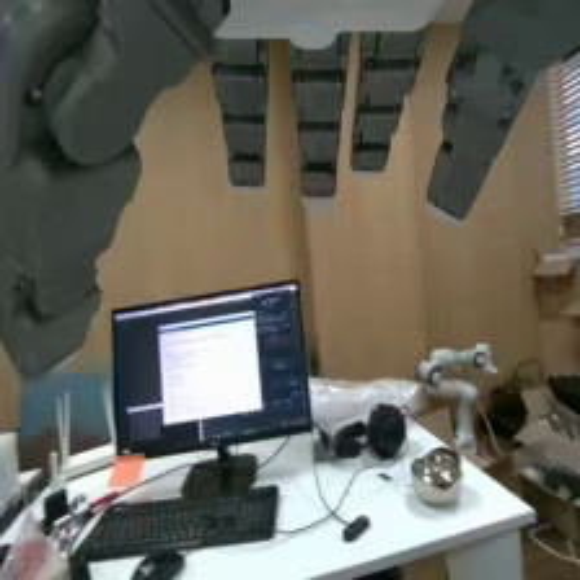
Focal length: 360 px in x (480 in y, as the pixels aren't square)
The shiny metallic bowl at pixel (438, 475) has a width of 0.10 meters.
In camera coordinates, the monitor at pixel (216, 371) has a depth of 1.00 meters.
In this image, the depth of the shiny metallic bowl at pixel (438, 475) is roughly 0.78 meters.
